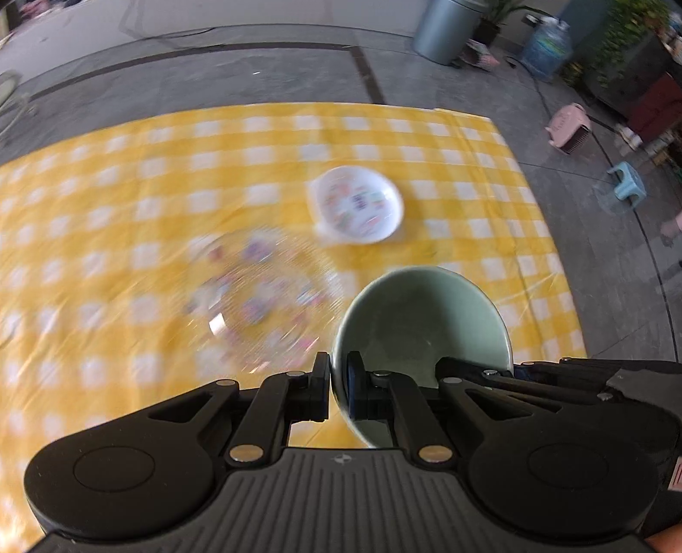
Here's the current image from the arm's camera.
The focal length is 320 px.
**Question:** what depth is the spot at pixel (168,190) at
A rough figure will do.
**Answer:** Close to 31 centimetres.

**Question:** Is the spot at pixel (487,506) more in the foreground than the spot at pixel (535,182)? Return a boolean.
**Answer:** true

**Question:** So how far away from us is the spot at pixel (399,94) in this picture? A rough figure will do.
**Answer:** About 108 centimetres from the camera.

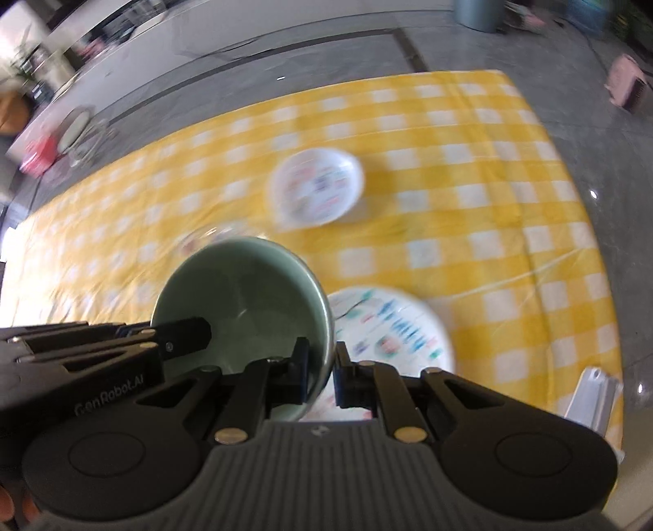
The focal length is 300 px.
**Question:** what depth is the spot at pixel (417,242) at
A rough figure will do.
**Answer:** Close to 28 centimetres.

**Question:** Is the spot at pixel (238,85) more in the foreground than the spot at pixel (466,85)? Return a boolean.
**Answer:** false

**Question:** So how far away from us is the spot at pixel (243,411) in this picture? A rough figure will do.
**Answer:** About 7 centimetres from the camera.

